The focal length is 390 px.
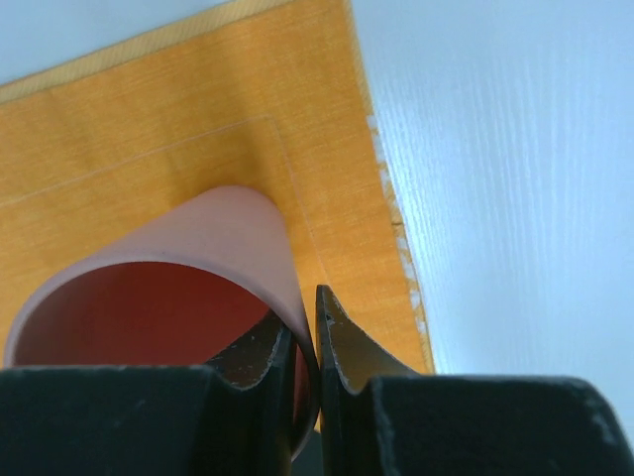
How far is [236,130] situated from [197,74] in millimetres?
32

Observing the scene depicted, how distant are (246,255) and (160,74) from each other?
0.424 feet

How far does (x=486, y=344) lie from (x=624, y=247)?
0.347 feet

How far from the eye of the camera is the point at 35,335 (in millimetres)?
108

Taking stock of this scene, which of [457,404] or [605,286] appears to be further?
[605,286]

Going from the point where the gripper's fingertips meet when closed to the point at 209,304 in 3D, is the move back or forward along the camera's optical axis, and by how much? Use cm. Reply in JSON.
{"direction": "forward", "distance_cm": 3.6}

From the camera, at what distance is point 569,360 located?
27.3 centimetres

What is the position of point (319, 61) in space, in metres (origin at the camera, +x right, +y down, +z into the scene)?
(0.001, -0.090, 0.195)

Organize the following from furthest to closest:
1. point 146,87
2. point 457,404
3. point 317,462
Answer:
1. point 317,462
2. point 146,87
3. point 457,404

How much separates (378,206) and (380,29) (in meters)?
0.091

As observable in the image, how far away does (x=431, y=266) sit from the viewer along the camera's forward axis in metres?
0.240

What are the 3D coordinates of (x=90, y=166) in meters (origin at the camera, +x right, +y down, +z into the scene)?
(-0.121, -0.040, 0.205)

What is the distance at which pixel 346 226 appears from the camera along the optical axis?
0.740ft

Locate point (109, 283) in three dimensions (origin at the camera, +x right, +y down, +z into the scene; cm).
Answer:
(-7.7, 1.6, 14.3)

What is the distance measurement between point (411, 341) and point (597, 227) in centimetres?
13.6

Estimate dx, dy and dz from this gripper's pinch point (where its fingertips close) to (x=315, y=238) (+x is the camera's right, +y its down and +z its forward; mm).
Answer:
(3, -22, 78)

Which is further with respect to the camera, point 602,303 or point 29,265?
point 602,303

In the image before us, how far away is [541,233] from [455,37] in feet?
0.416

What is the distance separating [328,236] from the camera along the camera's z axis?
0.227 meters

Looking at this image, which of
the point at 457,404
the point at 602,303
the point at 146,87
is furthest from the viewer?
the point at 602,303

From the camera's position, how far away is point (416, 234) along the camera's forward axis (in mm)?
232

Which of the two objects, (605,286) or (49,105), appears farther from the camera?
(605,286)

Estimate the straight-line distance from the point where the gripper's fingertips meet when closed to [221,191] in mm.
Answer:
82

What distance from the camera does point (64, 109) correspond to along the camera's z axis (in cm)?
19.5

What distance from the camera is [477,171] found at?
0.221 meters

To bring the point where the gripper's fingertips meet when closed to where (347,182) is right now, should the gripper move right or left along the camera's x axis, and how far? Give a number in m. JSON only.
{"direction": "right", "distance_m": 0.021}

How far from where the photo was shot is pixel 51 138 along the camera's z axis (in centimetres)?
19.9
